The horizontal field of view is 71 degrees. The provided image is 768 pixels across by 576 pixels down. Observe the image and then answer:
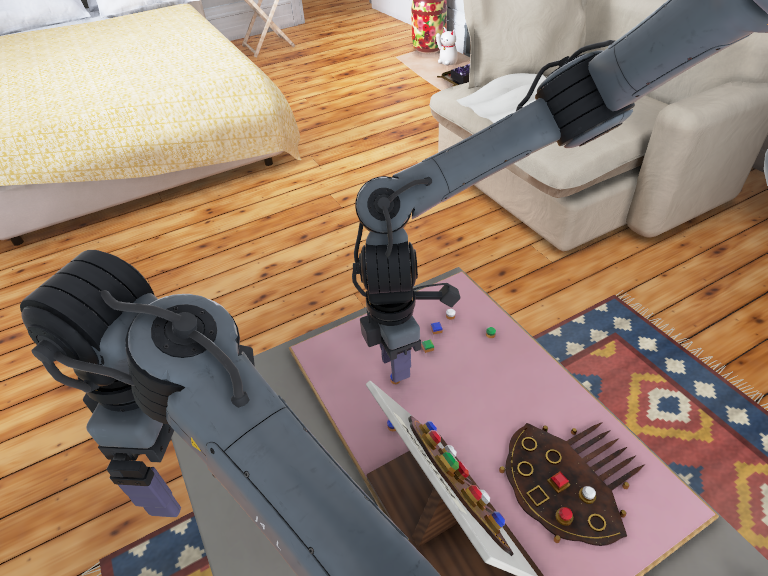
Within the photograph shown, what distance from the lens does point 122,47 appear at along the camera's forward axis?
3190mm

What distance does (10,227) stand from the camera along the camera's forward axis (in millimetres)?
2519

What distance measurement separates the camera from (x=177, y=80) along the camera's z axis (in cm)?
277.0

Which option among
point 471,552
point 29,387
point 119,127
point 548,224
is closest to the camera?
point 471,552

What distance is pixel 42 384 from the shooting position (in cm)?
199.1

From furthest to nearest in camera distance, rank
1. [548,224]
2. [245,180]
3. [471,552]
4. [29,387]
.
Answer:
[245,180] → [548,224] → [29,387] → [471,552]

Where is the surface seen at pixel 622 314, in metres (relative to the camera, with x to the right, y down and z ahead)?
(0.929, 0.103, 2.083)

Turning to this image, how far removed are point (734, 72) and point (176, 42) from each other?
9.573ft

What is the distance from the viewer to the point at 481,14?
2381 millimetres

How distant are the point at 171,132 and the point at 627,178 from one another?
213.6 cm

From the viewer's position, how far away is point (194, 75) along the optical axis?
280.6 cm

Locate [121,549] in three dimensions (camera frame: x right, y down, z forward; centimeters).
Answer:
(-75.3, 75.0, 153.3)

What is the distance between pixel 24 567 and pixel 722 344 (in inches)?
93.23

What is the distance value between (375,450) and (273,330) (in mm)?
1395

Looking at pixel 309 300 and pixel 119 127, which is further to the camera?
pixel 119 127

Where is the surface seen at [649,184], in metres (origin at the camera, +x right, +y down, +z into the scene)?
(1.105, -0.431, 2.225)

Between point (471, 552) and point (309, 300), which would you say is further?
point (309, 300)

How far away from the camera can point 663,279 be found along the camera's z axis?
2213 millimetres

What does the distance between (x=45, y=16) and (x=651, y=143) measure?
12.589ft

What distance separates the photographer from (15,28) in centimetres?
354.1

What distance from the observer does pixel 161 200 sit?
2.86 meters

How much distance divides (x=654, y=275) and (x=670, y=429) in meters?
0.76

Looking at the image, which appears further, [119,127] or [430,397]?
[119,127]
